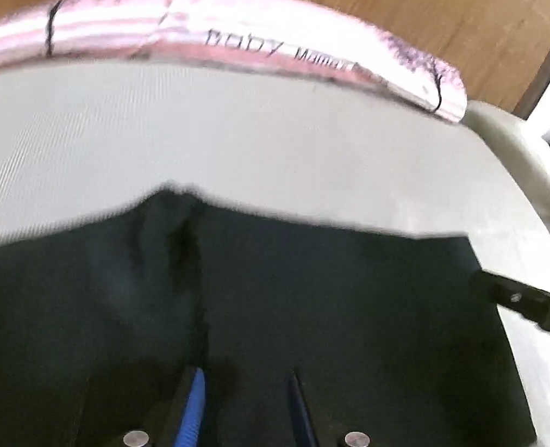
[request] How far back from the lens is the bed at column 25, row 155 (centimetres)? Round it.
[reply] 22 cm.
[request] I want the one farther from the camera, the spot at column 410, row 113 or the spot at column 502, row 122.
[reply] The spot at column 502, row 122.
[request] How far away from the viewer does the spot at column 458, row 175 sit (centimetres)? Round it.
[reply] 43 cm.
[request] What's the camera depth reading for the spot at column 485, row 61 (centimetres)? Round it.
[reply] 61 cm.
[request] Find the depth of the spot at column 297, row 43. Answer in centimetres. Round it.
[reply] 39 cm.
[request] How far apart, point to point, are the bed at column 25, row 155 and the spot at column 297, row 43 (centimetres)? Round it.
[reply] 34 cm.
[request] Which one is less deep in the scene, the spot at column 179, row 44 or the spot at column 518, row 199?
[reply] The spot at column 179, row 44.
